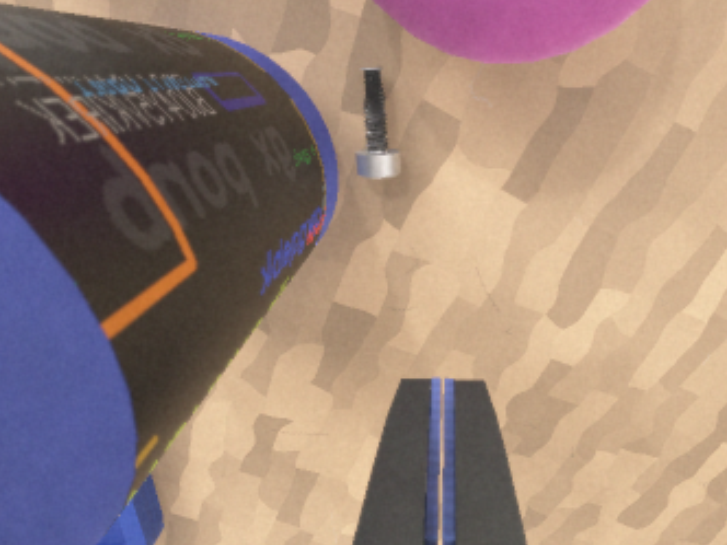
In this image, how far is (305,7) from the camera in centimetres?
12.0

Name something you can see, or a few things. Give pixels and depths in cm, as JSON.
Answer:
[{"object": "bottle", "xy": [55, 298], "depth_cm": 4.1}, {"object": "bolt", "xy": [377, 152], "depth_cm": 12.1}]

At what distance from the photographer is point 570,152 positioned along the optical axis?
0.121 m

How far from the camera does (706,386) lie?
14.0 centimetres

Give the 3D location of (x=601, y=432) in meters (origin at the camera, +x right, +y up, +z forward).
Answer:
(0.086, -0.058, 0.153)

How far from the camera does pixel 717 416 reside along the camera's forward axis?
5.65 inches

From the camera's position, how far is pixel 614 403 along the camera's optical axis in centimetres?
14.8

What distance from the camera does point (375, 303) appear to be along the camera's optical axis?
0.485ft

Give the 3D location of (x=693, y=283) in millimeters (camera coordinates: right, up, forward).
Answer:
(100, -3, 128)

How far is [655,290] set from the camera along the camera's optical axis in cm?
13.0

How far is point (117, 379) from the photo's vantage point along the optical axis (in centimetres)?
4.6
